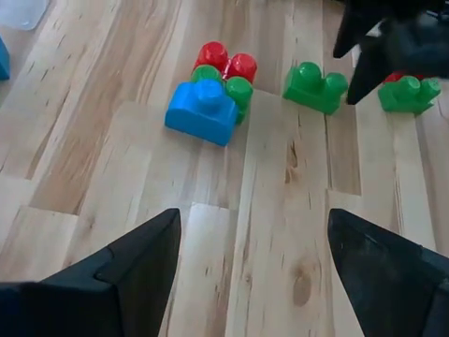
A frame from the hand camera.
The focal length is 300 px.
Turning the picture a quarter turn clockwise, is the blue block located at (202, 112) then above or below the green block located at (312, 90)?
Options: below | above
above
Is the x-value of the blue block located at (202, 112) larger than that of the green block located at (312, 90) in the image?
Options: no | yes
no
